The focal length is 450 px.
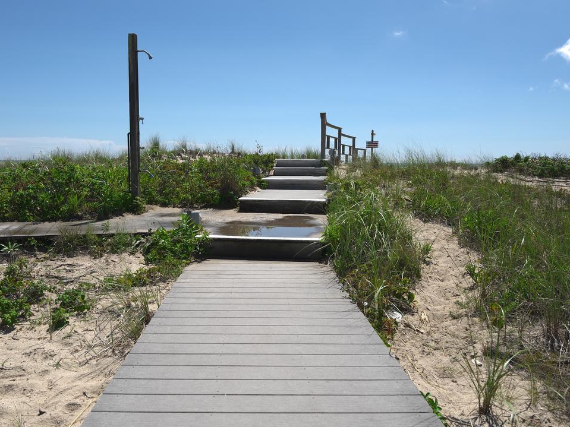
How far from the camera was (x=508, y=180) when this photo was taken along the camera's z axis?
816 cm

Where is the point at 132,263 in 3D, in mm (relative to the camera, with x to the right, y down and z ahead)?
(-1652, 546, 4770)

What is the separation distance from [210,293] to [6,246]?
3007mm

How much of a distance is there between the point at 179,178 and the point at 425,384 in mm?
6866

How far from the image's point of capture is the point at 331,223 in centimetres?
515

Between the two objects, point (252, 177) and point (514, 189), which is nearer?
point (514, 189)

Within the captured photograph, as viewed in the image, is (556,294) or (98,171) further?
(98,171)

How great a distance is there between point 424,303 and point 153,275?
258cm

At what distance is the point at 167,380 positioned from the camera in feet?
7.90

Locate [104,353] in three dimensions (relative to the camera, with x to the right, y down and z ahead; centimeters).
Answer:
(-125, 97, 305)

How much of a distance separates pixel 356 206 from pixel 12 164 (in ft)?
31.5

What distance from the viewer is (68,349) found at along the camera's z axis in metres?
3.11

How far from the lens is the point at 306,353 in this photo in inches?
109

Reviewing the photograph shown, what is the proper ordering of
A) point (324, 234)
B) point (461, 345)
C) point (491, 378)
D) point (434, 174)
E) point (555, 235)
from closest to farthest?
point (491, 378) < point (461, 345) < point (555, 235) < point (324, 234) < point (434, 174)

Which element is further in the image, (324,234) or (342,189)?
(342,189)

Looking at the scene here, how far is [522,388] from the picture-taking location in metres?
2.75

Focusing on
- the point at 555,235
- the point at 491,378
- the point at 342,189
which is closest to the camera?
the point at 491,378

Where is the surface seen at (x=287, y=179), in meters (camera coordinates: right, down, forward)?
(0.05, -0.78, 10.16)

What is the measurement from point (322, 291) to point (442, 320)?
102cm

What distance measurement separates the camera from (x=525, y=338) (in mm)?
3241

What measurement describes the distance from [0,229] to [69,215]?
0.99 metres

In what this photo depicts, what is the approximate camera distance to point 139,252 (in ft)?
16.9

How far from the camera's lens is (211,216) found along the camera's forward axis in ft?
23.0
